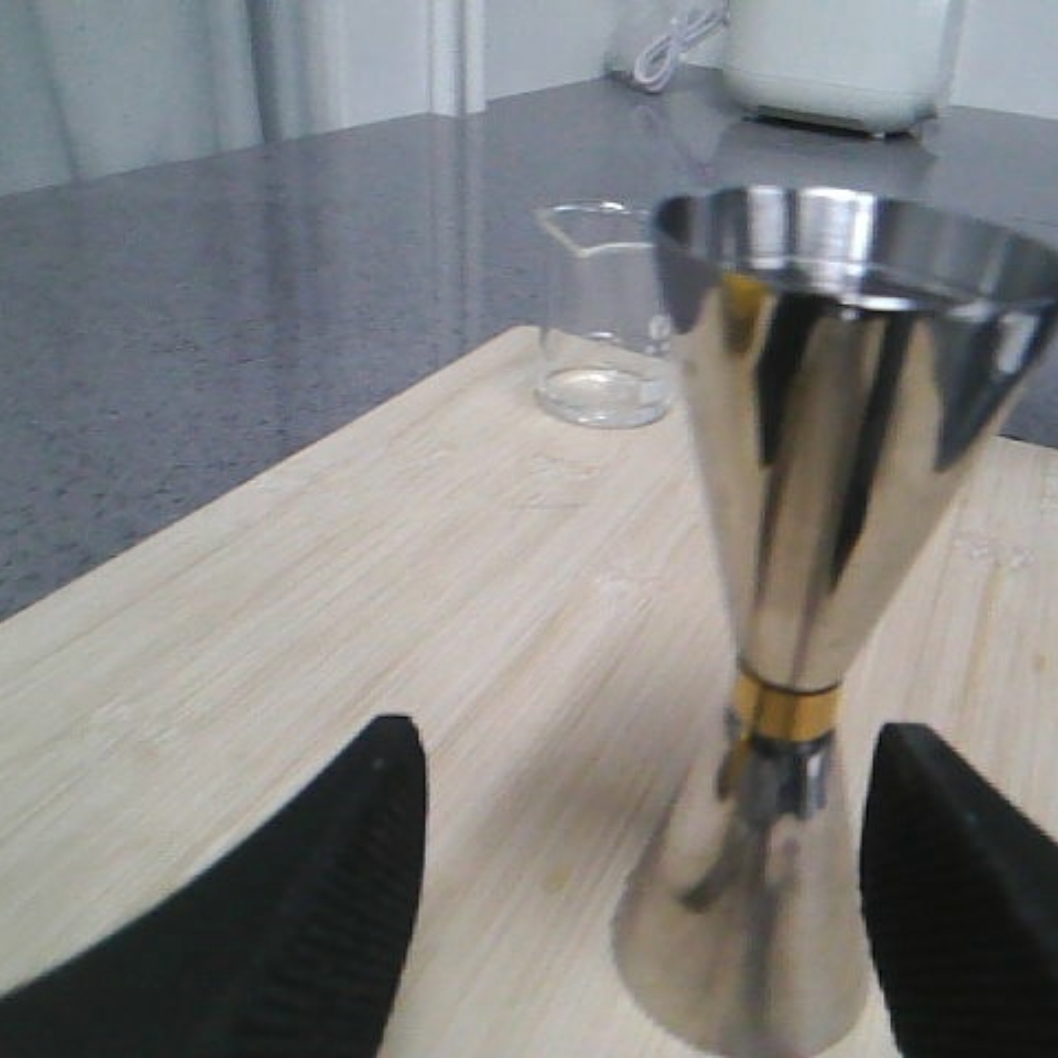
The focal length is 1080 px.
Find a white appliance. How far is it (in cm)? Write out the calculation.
Pixel: (840, 54)
Opposite edges: (721, 69), (953, 69)
Size in pixels = 953 - 721 = 232 px
Actual size: about 21.0 cm
Distance from the camera = focal length * actual size / size in pixels = 1080 * 21.0 / 232 = 97.8 cm
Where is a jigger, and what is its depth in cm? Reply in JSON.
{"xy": [851, 441], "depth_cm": 11.1}
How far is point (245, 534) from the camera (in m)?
0.270
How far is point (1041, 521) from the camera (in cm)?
31.8
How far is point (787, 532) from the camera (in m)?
0.122
